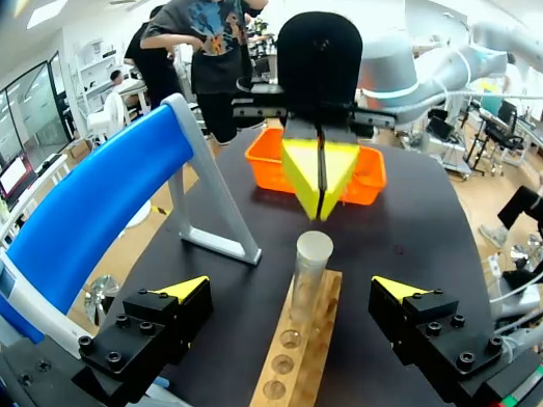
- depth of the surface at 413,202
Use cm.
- 44.1 cm
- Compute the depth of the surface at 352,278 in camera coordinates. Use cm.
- 32.9 cm
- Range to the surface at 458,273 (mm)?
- 295 mm
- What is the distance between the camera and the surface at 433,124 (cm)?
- 163.9 cm
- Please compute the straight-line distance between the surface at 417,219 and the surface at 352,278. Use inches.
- 8.6 in
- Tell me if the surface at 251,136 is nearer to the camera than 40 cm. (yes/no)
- no
